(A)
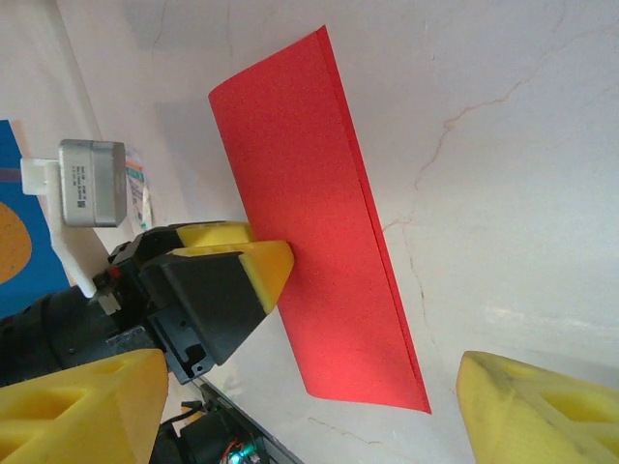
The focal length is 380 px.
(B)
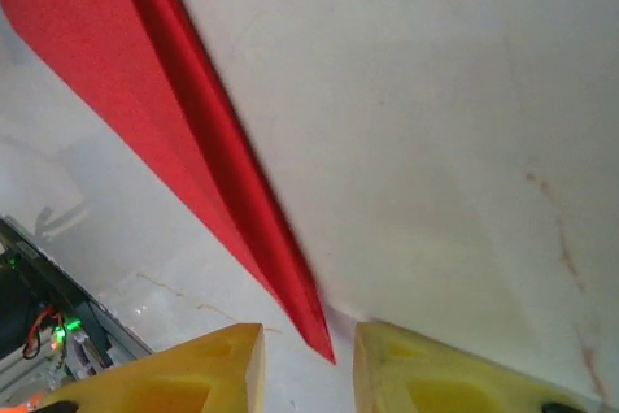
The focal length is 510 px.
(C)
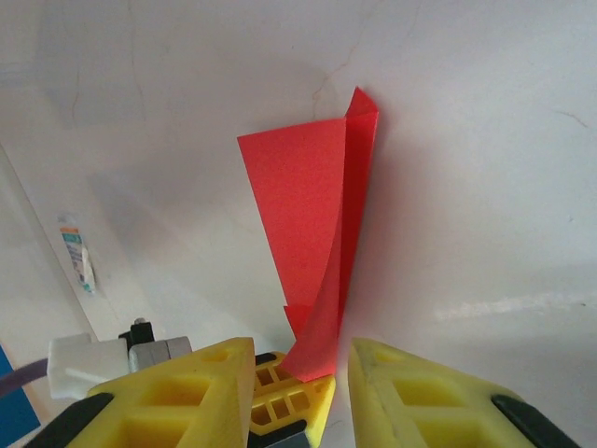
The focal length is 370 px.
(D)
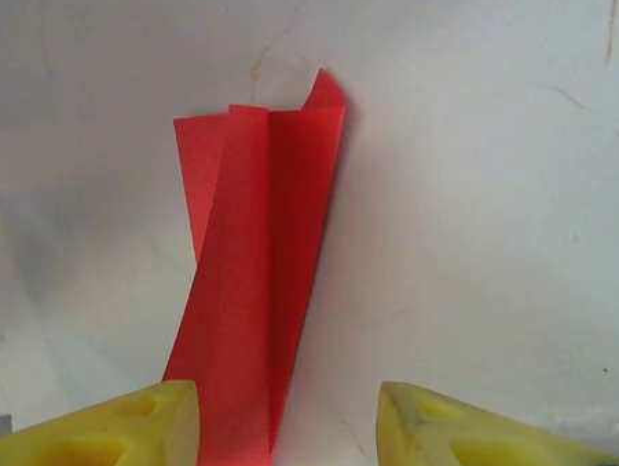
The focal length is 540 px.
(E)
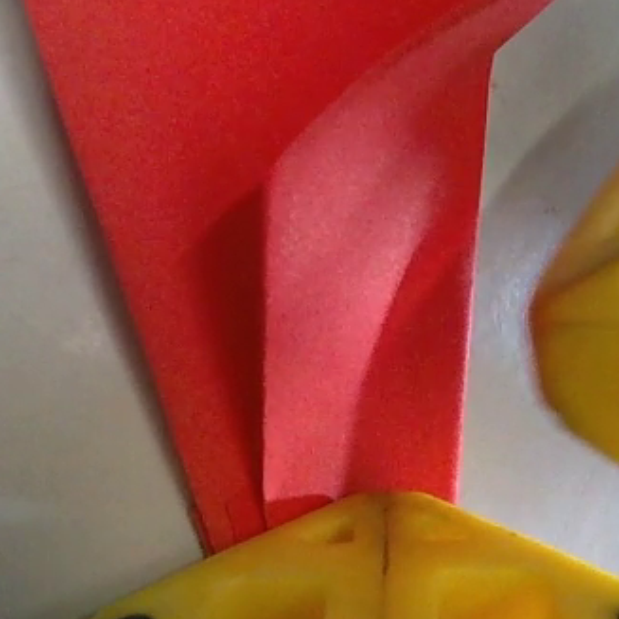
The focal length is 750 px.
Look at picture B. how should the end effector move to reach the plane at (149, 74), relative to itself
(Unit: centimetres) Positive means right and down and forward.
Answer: [-3, -4, 3]
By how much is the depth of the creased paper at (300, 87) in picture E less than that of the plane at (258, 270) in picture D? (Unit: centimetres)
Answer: 10
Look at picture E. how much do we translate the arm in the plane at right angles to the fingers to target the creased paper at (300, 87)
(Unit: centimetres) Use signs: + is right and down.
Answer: [-1, -5]
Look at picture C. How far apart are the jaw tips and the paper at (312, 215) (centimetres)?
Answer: 9
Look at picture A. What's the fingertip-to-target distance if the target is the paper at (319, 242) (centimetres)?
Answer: 13
